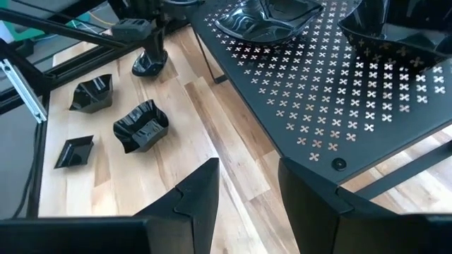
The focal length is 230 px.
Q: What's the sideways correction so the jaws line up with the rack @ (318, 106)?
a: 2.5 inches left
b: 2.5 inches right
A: b
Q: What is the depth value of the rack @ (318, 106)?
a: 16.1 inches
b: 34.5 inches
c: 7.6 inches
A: c
